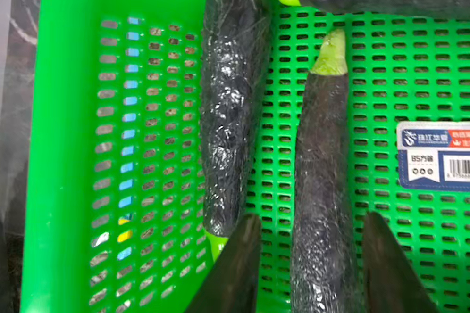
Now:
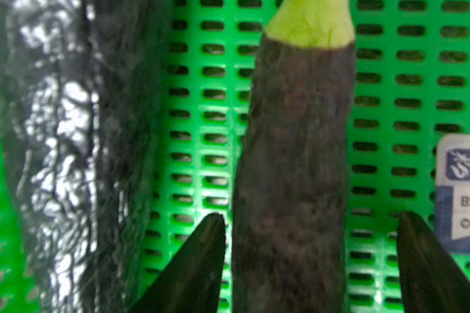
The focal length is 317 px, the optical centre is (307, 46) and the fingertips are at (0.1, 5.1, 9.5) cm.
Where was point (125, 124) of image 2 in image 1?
[250, 109]
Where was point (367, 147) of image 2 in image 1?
[361, 130]
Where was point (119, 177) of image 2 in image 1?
[246, 135]
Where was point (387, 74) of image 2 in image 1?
[368, 91]
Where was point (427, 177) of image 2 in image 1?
[393, 145]
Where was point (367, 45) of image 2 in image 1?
[358, 77]
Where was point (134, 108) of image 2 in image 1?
[253, 103]
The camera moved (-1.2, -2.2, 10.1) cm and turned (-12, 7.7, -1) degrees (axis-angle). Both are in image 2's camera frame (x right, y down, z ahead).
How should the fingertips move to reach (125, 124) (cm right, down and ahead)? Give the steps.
Match in image 1: (250, 109)
Lens distortion: small
With the camera's turn undone = (250, 109) rotated by (12, -7.7, 1) degrees = (206, 41)
Parallax in y = 41 − 124 = -83 px
Pixels from centre = 41 − 46 = -5 px
Depth = (focal length × move down − pixels from centre × move ahead) ÷ parallax = (317 × (-2.2) − (-5) × 10.1) ÷ (-83) = (-697.4 − (-50.5)) ÷ (-83) = -646.9 ÷ (-83) = 7.8 cm
Right of the camera = (x − centre x) × depth ÷ focal length = (125 − 307) × 7.8 ÷ 317 = -4.5 cm
Down from the camera = (y − centre y) × depth ÷ focal length = (124 − 46) × 7.8 ÷ 317 = 1.9 cm
From the fingertips = (right, down, depth) − fingertips = (-4.5, 1.9, 7.8) − (0.1, 5.1, 9.5) = (-4.6, -3.2, -1.7) cm
Would closing now pinch that exact spot? no
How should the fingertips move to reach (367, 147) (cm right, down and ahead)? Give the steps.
Match in image 1: (361, 130)
Lens distortion: small
With the camera's turn undone = (361, 130) rotated by (12, -7.7, 1) degrees = (316, 62)
Parallax in y = 62 − 147 = -85 px
Pixels from centre = 62 − 46 = 16 px
Depth = (focal length × move down − pixels from centre × move ahead) ÷ parallax = (317 × (-2.2) − 16 × 10.1) ÷ (-85) = (-697.4 − 161.6) ÷ (-85) = -859 ÷ (-85) = 10.1 cm
Right of the camera ≈ 1.9 cm
Down from the camera ≈ 3.0 cm
From the fingertips = (right, down, depth) − fingertips = (1.9, 3.0, 10.1) − (0.1, 5.1, 9.5) = (1.8, -2.1, 0.6) cm
Would closing now pinch that exact spot? maybe
